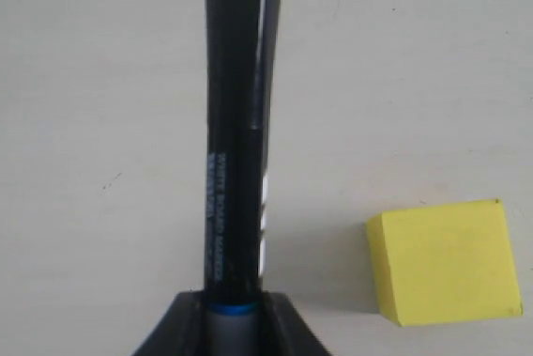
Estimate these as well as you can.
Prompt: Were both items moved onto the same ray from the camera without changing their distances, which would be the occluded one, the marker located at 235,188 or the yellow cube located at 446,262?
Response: The yellow cube

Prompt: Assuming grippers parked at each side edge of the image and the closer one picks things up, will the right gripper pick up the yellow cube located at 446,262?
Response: Yes

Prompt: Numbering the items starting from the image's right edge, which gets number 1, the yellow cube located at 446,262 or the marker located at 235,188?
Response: The yellow cube

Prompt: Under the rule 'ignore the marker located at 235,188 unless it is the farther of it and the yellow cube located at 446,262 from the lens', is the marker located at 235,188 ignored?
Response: Yes

